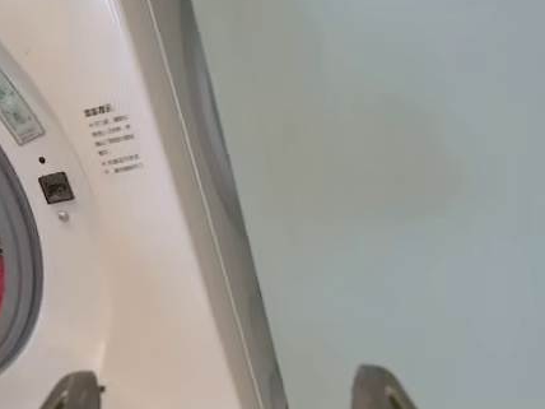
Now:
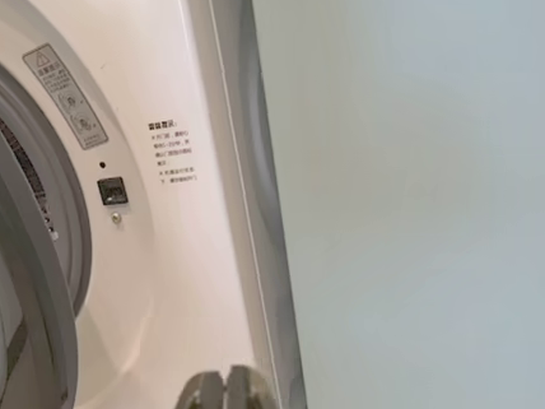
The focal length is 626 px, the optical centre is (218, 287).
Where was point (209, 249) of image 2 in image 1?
[165, 242]
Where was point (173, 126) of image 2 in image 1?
[111, 111]
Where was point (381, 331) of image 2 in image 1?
[358, 317]
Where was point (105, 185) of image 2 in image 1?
[47, 182]
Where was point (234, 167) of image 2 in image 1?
[184, 152]
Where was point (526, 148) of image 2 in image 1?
[496, 104]
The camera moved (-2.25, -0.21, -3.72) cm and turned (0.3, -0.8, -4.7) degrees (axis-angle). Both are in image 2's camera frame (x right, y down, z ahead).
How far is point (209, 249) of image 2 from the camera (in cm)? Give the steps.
Match in image 1: (165, 242)
Lens distortion: small
Without the rotation = (165, 242) rotated by (-0.3, 0.8, 4.7) degrees = (178, 242)
Parallax in x = 178 − 209 = -31 px
Pixels from centre = 178 − 218 = -40 px
Depth = (focal length × move right − pixels from centre × move ahead) / parallax = (626 × (-2.25) − (-40) × (-3.72)) / (-31) = (-1408.5 − 148.8) / (-31) = -1557.3 / (-31) = 50.2 cm
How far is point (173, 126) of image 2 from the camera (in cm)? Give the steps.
Match in image 1: (111, 111)
Lens distortion: small
Without the rotation = (111, 111) rotated by (-0.3, 0.8, 4.7) degrees = (135, 107)
Parallax in x = 135 − 173 = -38 px
Pixels from centre = 135 − 218 = -83 px
Depth = (focal length × move right − pixels from centre × move ahead) / parallax = (626 × (-2.25) − (-83) × (-3.72)) / (-38) = (-1408.5 − 308.76) / (-38) = -1717.26 / (-38) = 45.2 cm
